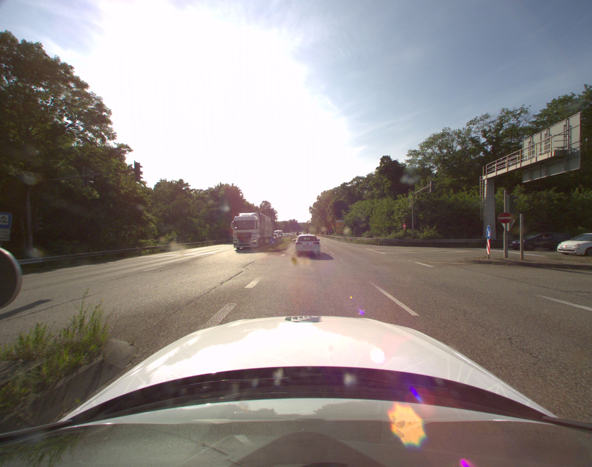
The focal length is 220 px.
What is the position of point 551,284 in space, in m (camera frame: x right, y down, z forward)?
(7.41, 1.54, 6.54)

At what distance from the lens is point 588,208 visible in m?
25.8

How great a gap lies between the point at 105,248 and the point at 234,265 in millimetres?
20056

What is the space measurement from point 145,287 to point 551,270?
15124mm

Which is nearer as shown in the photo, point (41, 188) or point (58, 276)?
point (58, 276)

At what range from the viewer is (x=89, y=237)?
27.9 m

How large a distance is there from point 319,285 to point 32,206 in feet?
79.8

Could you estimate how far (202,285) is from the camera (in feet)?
21.6

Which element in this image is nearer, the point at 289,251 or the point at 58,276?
the point at 58,276

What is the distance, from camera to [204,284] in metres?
6.77

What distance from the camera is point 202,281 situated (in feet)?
23.3

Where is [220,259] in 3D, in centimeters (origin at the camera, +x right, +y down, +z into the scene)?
(-502, 169, 1388)

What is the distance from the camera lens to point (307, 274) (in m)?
8.07

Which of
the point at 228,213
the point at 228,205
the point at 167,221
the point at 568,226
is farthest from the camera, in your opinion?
the point at 228,205

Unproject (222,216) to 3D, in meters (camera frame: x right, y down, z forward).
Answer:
(-19.09, -3.67, 54.27)

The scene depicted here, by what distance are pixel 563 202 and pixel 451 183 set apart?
1936 cm

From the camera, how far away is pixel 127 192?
2460 cm

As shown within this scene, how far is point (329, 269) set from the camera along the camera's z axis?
911 centimetres

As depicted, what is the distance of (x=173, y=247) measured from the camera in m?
27.6

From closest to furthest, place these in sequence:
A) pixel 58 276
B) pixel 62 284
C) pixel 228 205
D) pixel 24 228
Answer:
pixel 62 284
pixel 58 276
pixel 24 228
pixel 228 205

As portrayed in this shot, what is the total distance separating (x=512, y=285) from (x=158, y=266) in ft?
47.8

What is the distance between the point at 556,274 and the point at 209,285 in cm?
1223

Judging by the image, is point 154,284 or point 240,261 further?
point 240,261
